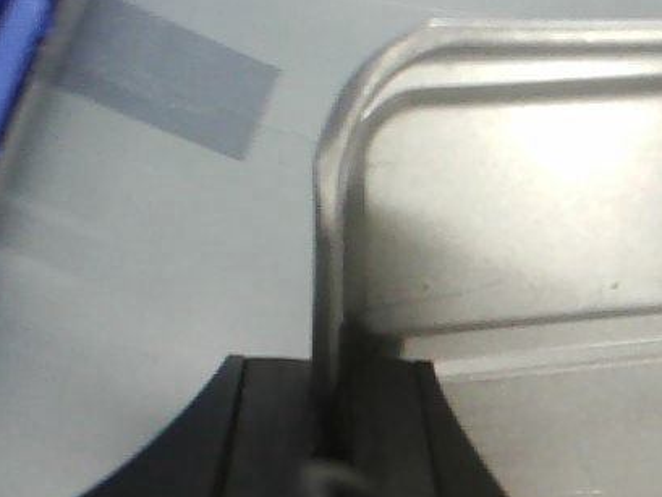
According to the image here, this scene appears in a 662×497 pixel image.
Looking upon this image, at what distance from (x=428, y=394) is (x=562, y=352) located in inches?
2.15

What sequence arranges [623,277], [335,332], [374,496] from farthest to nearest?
[623,277] → [335,332] → [374,496]

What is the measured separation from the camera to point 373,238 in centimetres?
13.0

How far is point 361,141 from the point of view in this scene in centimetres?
12.2

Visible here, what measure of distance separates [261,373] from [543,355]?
0.201 ft

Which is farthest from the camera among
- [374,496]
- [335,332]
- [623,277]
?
[623,277]

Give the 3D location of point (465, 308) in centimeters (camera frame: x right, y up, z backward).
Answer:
(2.3, -1.0, -13.8)

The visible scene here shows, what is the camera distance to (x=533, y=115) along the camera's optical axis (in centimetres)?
13.1

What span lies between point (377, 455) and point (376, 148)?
0.054 metres

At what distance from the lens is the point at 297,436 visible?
0.317ft

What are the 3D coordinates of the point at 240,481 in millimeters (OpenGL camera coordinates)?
(-10, -25, -86)

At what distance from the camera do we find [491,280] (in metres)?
0.138

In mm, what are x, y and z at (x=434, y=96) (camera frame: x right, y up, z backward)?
(16, 24, -124)

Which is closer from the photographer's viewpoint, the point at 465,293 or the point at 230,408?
the point at 230,408

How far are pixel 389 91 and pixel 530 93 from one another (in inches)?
0.97

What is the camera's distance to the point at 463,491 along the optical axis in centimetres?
8.2

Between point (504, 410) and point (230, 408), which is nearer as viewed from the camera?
point (230, 408)

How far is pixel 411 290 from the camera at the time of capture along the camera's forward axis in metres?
0.134

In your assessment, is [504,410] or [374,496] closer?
[374,496]

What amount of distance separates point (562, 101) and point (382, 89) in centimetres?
3.3

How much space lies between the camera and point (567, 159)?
0.447 feet

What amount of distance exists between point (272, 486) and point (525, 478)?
3.34 inches

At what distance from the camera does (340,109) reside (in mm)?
131
